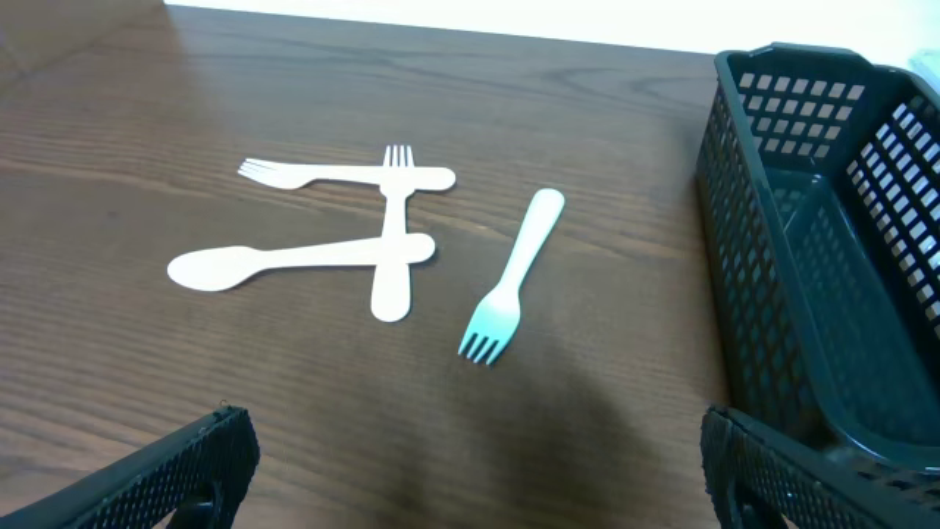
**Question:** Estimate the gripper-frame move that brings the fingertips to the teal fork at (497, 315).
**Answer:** 1.4cm to the right; 7.2cm down; 16.0cm forward

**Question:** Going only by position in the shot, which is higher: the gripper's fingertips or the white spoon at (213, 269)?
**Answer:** the white spoon at (213, 269)

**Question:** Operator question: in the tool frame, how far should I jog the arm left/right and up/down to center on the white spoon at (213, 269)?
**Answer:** 15.7cm to the left; 5.7cm down

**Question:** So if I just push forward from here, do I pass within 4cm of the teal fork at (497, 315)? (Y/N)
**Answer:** N

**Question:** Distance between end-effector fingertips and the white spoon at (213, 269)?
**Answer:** approximately 25.0cm

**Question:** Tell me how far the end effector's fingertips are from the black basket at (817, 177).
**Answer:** approximately 39.5cm

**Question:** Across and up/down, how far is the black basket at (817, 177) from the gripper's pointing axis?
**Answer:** 26.7cm to the right; 2.8cm down

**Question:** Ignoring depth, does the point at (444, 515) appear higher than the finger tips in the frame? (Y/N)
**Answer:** N

